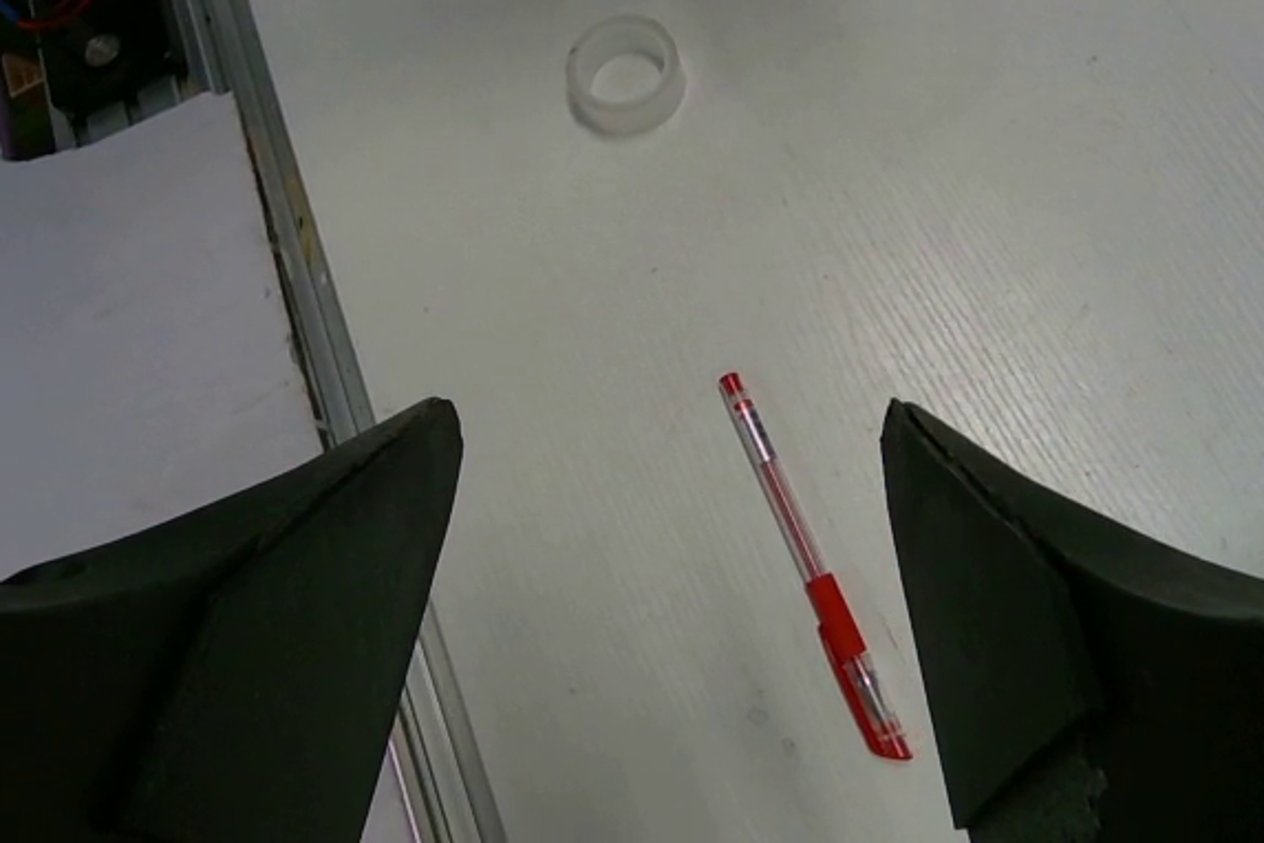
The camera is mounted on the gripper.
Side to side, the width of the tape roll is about 5.2 centimetres.
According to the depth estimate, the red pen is 30.7 centimetres from the camera.
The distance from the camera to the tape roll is 39.4 centimetres.
